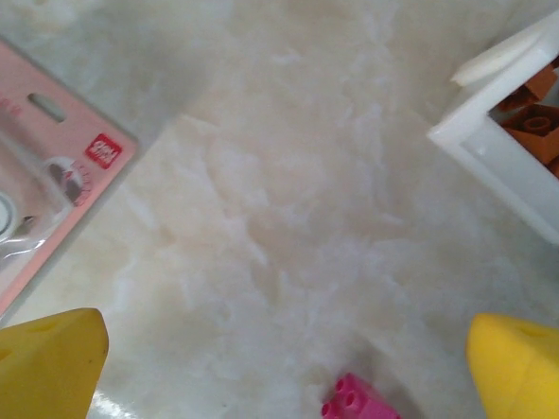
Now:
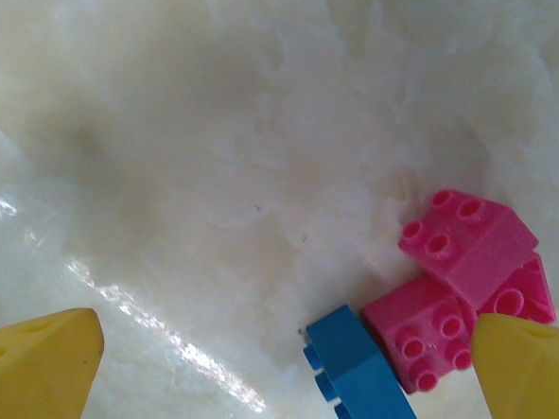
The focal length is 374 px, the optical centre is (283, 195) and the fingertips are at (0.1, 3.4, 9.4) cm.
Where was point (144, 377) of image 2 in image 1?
out of view
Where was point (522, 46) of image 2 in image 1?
[380, 277]
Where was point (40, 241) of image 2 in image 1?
out of view
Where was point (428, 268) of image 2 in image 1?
out of view
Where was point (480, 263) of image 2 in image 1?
out of view
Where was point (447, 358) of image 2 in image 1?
out of view
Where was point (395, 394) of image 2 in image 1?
out of view
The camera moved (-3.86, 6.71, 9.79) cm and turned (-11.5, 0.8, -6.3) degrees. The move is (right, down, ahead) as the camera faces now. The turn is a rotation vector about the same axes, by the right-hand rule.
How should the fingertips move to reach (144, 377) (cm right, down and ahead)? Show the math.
Match in image 1: out of view, so can't triangulate
Depth by eye ~ 13.8 cm
Right of the camera = (x - centre x) * depth / focal length = (144 - 283) * 13.8 / 374 = -5.1 cm
Down from the camera = (y - centre y) * depth / focal length = (377 - 195) * 13.8 / 374 = 6.7 cm
Offset = (right, down, depth) - fingertips = (-5.1, 6.7, 13.8) - (0.1, 3.4, 9.4) = (-5.2, 3.3, 4.4) cm
Would closing now pinch that exact spot? no
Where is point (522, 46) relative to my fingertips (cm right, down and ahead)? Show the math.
Match in image 1: (380, 277)
Lens distortion: small
With the camera's turn undone = (380, 277) rotated by (11.5, -0.8, 6.3) degrees = (367, 210)
Disparity in y = 210 - 46 = 164 px
Pixels from centre = 210 - 195 = 15 px
Depth = (focal length * move down - pixels from centre * move ahead) / disparity = (374 * 6.71 - 15 * 9.79) / 164 = (2509.54 - 146.85) / 164 = 2362.69 / 164 = 14.4 cm
Right of the camera ~ 9.4 cm
Down from the camera ~ -5.8 cm
Offset = (right, down, depth) - fingertips = (9.4, -5.8, 14.4) - (0.1, 3.4, 9.4) = (9.3, -9.2, 5.0) cm
Would closing now pinch that exact spot? no
